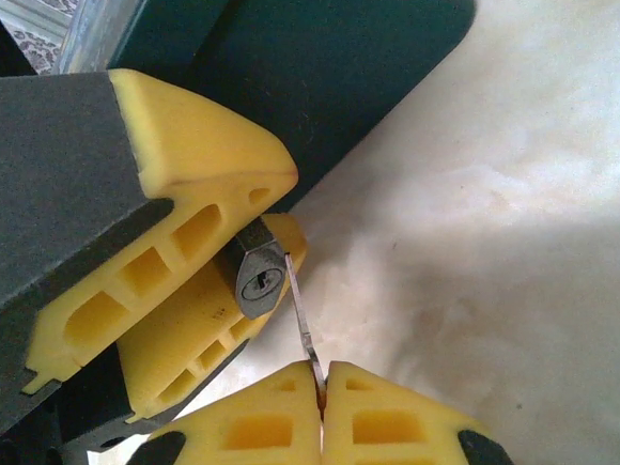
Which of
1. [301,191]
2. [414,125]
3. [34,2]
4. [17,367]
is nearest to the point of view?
[17,367]

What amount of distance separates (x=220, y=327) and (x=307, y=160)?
61 millimetres

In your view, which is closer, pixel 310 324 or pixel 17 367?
pixel 17 367

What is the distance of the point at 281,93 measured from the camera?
0.112 meters

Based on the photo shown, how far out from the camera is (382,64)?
4.51 inches

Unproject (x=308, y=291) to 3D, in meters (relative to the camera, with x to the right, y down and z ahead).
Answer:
(0.000, 0.019, 0.140)

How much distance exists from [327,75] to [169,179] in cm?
6.3

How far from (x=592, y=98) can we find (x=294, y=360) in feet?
0.355

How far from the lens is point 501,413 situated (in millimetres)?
86

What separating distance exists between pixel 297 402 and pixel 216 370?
5.6 centimetres

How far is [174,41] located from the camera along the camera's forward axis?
0.291 feet

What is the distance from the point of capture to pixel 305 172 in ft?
0.465

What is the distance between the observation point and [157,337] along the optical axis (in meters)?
0.097

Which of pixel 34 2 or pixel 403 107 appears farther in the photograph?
pixel 34 2

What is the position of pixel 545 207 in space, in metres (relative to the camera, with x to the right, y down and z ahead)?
(0.050, -0.005, 0.089)

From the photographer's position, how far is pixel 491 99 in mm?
104

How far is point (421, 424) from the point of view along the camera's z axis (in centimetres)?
6.6

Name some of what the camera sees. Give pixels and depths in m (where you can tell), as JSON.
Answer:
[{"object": "little dark grey metal padlock", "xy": [258, 277], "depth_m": 0.097}, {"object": "key", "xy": [303, 325]}]
